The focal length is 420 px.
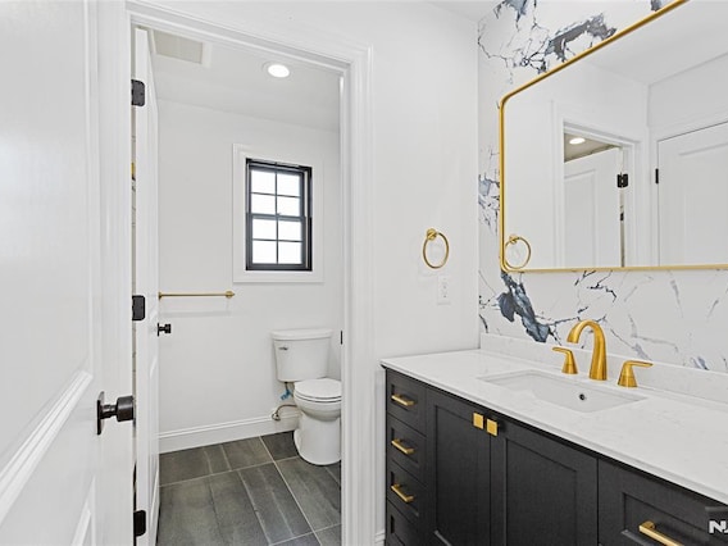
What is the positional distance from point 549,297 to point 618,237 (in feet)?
1.22

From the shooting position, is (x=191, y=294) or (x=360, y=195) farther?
(x=191, y=294)

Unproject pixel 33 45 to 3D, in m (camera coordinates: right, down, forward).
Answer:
(-0.36, -0.25, 0.48)

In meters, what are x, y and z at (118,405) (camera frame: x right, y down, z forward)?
(-0.46, 0.25, 0.81)

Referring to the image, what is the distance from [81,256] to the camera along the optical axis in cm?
69

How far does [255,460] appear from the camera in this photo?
9.01 feet

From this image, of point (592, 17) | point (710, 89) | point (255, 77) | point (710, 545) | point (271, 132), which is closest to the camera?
point (710, 545)

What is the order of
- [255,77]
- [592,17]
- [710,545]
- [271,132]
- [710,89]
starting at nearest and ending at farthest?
[710,545] < [710,89] < [592,17] < [255,77] < [271,132]

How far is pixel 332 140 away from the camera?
11.3 feet

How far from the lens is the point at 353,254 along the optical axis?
1.78 metres

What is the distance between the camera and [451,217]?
2.02 m

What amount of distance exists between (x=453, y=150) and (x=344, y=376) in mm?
1179

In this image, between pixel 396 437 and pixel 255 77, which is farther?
pixel 255 77

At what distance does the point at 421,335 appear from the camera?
6.32 feet

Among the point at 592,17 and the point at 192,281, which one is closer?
the point at 592,17

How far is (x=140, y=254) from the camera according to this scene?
5.06 ft

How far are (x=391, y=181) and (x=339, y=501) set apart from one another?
169 cm

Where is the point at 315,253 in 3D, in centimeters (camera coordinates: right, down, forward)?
(-38, -16, 339)

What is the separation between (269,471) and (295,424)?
67 centimetres

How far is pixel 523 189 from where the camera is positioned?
1861 mm

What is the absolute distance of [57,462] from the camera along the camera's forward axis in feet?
1.73

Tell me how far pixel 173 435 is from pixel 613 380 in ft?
8.75

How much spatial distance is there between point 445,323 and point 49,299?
65.9 inches
